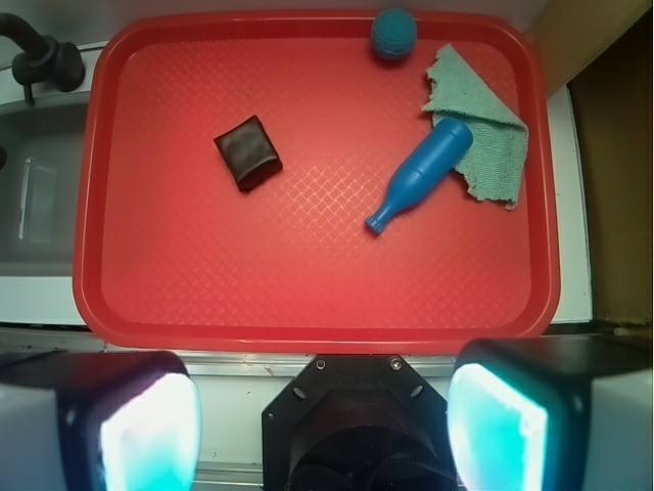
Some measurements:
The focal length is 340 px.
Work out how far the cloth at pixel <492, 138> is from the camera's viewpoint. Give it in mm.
About 305 millimetres.

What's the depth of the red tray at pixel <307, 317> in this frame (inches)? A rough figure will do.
About 12 inches.

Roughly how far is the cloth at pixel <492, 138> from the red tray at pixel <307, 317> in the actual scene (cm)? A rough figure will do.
About 24 centimetres.

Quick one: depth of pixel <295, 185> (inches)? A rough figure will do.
About 12 inches.

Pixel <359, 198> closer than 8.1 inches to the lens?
No.

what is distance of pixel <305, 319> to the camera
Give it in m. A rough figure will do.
About 0.30 metres.

